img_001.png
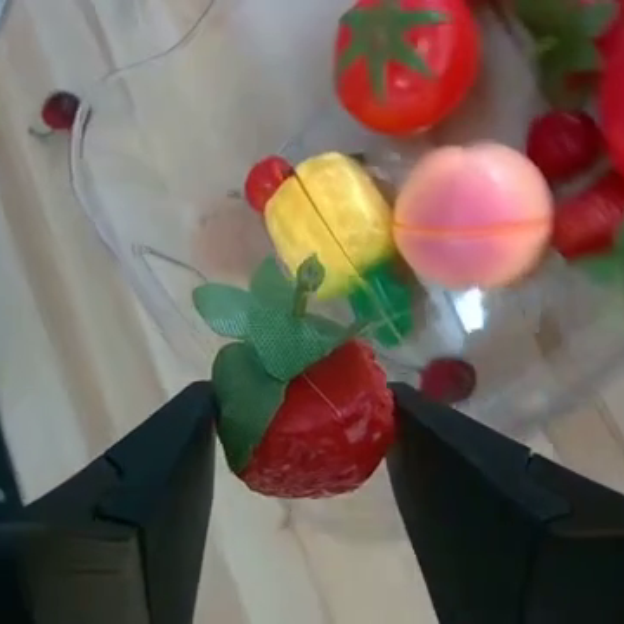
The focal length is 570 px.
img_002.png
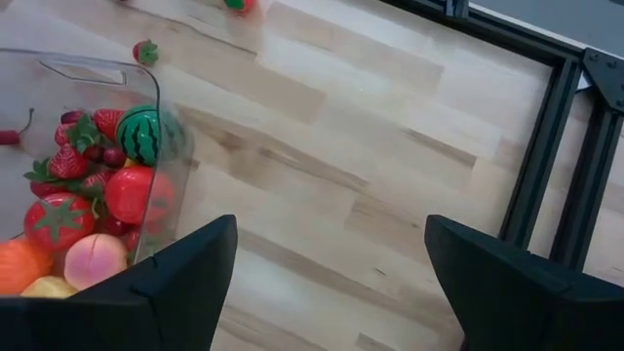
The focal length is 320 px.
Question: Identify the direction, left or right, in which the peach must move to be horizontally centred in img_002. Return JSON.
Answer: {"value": "right"}

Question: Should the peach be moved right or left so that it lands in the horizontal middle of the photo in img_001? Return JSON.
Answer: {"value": "left"}

